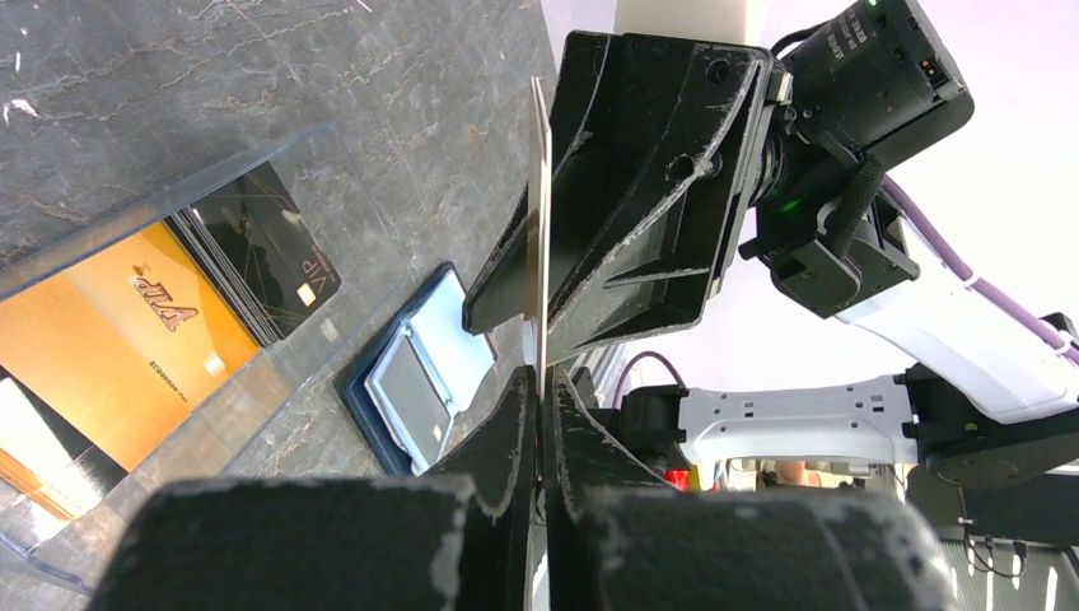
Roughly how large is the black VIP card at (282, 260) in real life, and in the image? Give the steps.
Real span ~ 7.8 cm
Edge pixels: (226, 184), (317, 307)
Apparent span = sqrt((317 - 226)**2 + (307 - 184)**2) = 153 px
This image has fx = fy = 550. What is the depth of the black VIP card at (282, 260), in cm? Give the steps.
Depth = focal length * real span / apparent span = 550 * 7.8 / 153 = 28.0 cm
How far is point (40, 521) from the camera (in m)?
0.208
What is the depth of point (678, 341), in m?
0.864
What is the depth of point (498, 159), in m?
0.554
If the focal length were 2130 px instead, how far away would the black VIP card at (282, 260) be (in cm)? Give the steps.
Depth = focal length * real span / apparent span = 2130 * 7.8 / 153 = 108.6 cm
